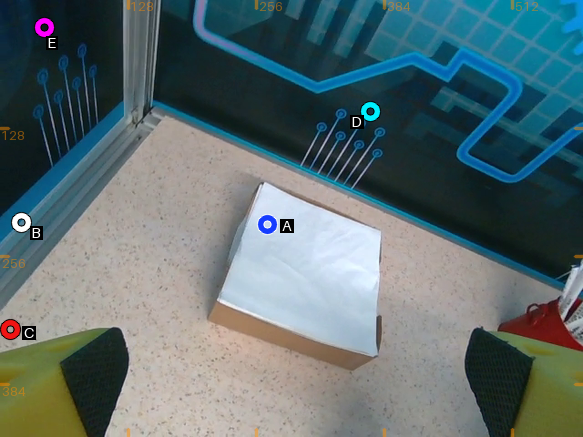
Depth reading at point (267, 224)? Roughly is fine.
486mm
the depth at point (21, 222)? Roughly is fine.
434mm
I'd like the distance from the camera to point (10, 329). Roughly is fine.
362mm
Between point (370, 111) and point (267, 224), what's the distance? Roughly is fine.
263mm
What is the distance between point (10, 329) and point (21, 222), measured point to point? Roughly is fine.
138mm
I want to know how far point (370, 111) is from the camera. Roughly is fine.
582mm
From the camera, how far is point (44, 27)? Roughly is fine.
381mm
